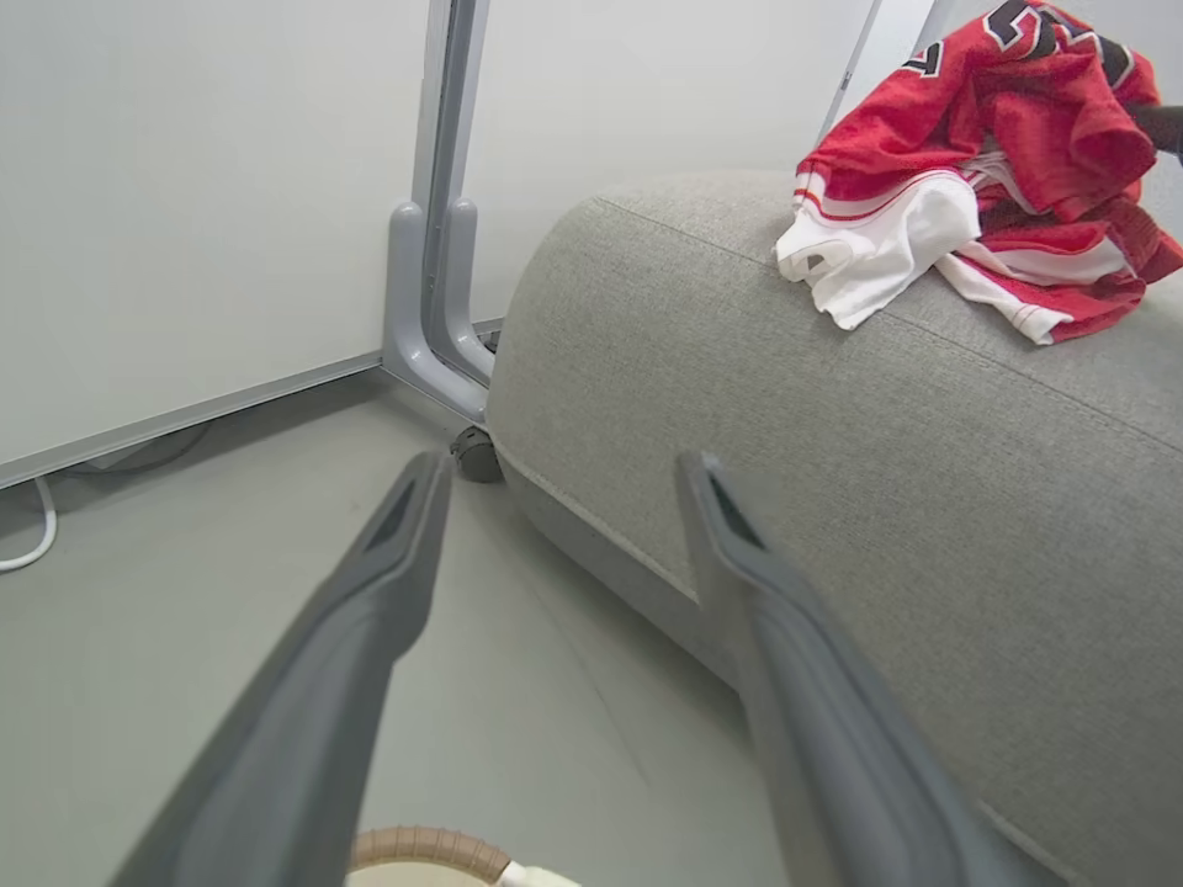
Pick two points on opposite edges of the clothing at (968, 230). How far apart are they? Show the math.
Real size ≈ 20.1 cm
Opposite edges: (862, 324), (1152, 68)
Apparent size = sqrt((1152 - 862)^2 + (324 - 68)^2) = 387 px
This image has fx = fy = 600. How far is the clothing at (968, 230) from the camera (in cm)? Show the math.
Distance from the camera = focal length * real size / apparent size = 600 * 20.1 / 387 = 31.2 cm
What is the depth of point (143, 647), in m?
0.422
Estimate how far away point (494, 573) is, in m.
0.554
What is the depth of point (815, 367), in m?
0.326
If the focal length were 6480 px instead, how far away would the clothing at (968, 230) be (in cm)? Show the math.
Distance from the camera = focal length * real size / apparent size = 6480 * 20.1 / 387 = 336.6 cm
